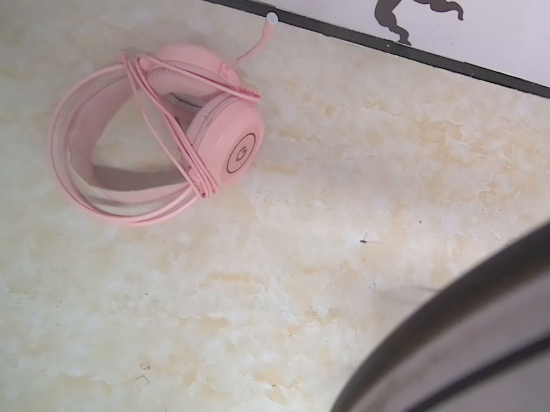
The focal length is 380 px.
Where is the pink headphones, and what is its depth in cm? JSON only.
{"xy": [189, 82], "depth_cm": 39.6}
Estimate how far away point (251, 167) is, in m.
0.491
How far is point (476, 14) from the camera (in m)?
0.578
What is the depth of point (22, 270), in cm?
40.0
